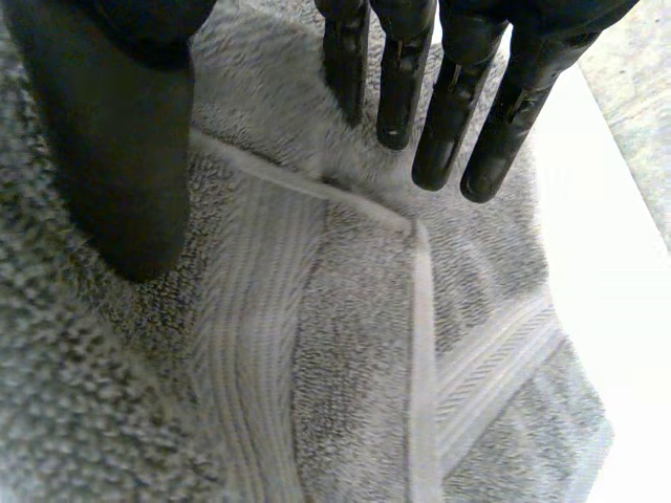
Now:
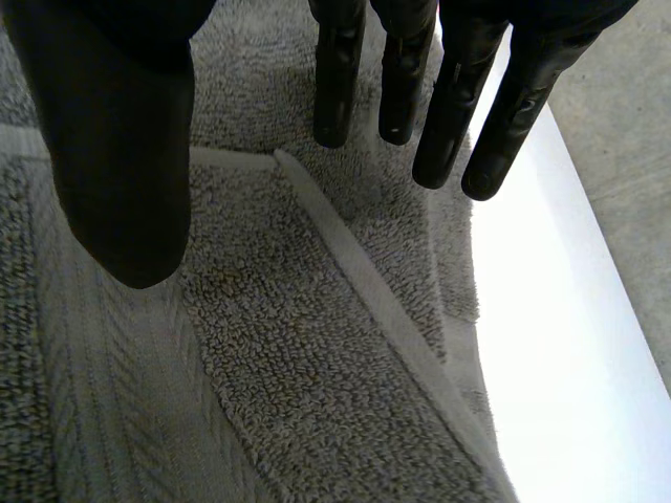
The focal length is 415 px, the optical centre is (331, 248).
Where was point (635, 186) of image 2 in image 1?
[656, 102]
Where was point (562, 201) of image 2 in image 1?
[574, 124]
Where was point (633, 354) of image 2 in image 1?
[656, 272]
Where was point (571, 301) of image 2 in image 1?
[583, 216]
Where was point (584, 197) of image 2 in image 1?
[601, 122]
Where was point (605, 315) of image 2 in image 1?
[623, 233]
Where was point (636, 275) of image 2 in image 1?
[660, 195]
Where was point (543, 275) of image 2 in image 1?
[550, 189]
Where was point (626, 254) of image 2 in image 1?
[648, 175]
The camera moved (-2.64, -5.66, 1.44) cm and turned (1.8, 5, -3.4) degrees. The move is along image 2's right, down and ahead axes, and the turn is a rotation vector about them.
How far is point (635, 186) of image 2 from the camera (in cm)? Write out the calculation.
Match in image 1: (656, 102)
Lens distortion: small
With the camera's turn undone = (656, 102) rotated by (-1.8, -5, 3.4) degrees = (605, 142)
Disparity in y = 142 - 186 = -44 px
Pixels from centre = 142 - 248 = -106 px
Depth = (focal length * move down - pixels from centre * move ahead) / disparity = (415 * (-5.66) - (-106) * 1.44) / (-44) = (-2348.9 - (-152.64)) / (-44) = -2196.26 / (-44) = 49.9 cm
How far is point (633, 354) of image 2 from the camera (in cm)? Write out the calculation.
Match in image 1: (656, 272)
Lens distortion: small
With the camera's turn undone = (656, 272) rotated by (-1.8, -5, 3.4) degrees = (600, 300)
Disparity in y = 300 - 354 = -54 px
Pixels from centre = 300 - 248 = 52 px
Depth = (focal length * move down - pixels from centre * move ahead) / disparity = (415 * (-5.66) - 52 * 1.44) / (-54) = (-2348.9 - 74.88) / (-54) = -2423.78 / (-54) = 44.9 cm
